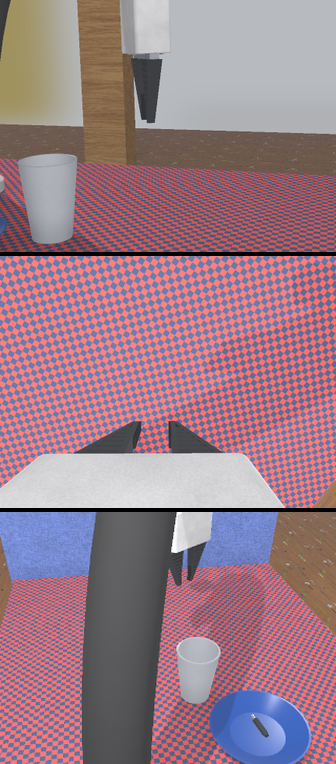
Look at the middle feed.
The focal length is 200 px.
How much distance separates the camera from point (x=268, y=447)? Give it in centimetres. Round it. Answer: Roughly 32 cm.
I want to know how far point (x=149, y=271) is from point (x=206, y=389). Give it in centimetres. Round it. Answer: Roughly 19 cm.
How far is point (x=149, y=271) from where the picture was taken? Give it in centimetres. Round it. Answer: Roughly 28 cm.
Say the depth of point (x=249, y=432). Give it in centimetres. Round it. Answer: Roughly 32 cm.
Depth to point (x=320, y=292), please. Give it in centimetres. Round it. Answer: Roughly 29 cm.
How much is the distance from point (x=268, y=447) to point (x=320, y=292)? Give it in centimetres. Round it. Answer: Roughly 25 cm.
